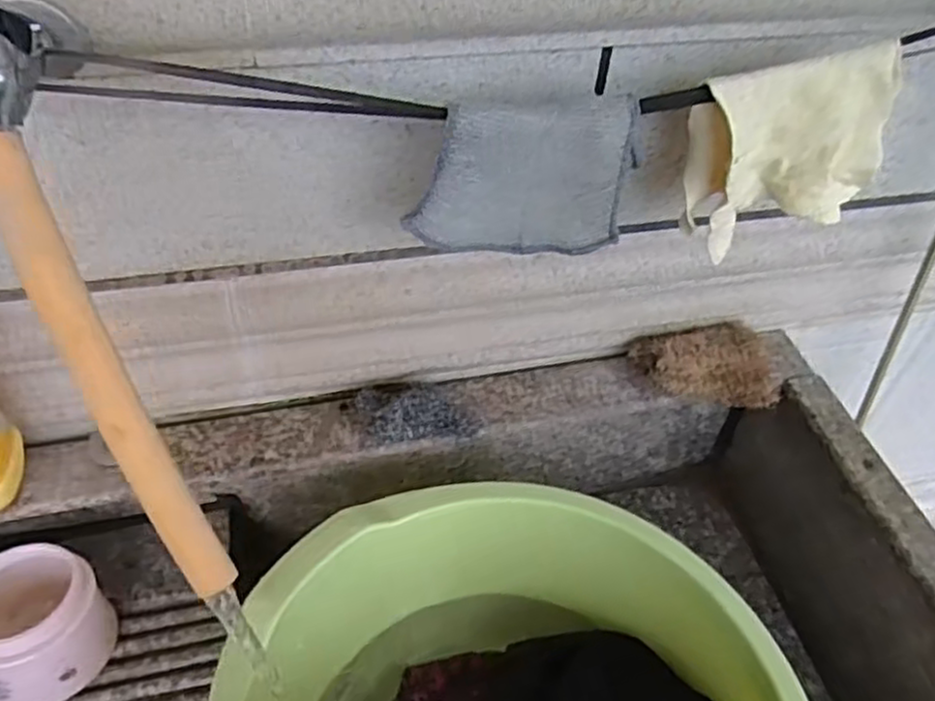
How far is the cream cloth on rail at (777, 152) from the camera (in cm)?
48.9
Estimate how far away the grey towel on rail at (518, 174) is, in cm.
46.2
